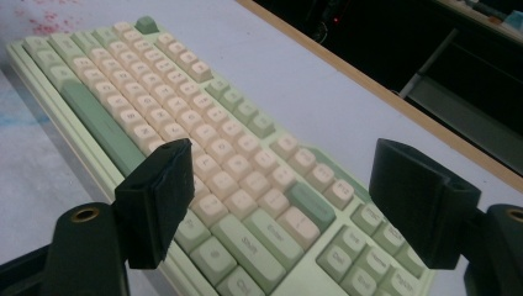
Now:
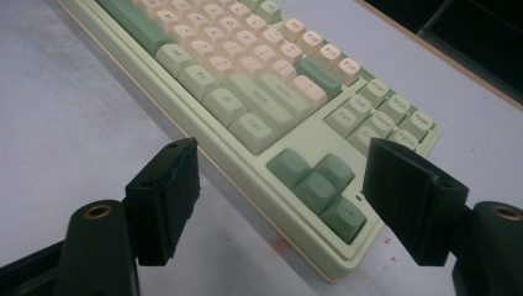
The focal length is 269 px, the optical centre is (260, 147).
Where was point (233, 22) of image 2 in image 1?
[225, 145]
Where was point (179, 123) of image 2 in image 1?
[166, 276]
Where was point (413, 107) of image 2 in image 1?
hidden
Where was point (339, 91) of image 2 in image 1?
[333, 219]
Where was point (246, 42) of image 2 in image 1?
[237, 170]
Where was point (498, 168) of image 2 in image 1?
hidden
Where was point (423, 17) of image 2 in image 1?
[418, 62]
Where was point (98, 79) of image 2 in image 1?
hidden
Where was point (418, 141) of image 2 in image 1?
[417, 278]
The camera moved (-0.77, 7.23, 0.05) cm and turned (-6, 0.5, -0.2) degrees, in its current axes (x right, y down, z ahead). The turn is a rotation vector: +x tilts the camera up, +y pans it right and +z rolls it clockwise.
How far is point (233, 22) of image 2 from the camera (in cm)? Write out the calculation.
Same point in image 1: (225, 145)
Lens distortion: small
Without the rotation = (225, 145) rotated by (6, -0.5, 0.2) degrees = (222, 117)
Disparity in y = 117 - 22 = 95 px
Pixels from centre = 117 - 147 = -30 px
Depth = (focal length × move down - pixels from centre × move ahead) / disparity = (269 × 7.23 - (-30) × 0.05) / 95 = (1944.87 - (-1.5)) / 95 = 1946.37 / 95 = 20.5 cm
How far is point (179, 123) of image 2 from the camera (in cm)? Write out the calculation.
Same point in image 1: (166, 276)
Lens distortion: small
Without the rotation = (166, 276) rotated by (6, -0.5, 0.2) degrees = (167, 243)
Disparity in y = 243 - 123 = 120 px
Pixels from centre = 243 - 147 = 96 px
Depth = (focal length × move down - pixels from centre × move ahead) / disparity = (269 × 7.23 - 96 × 0.05) / 120 = (1944.87 - 4.8) / 120 = 1940.07 / 120 = 16.2 cm
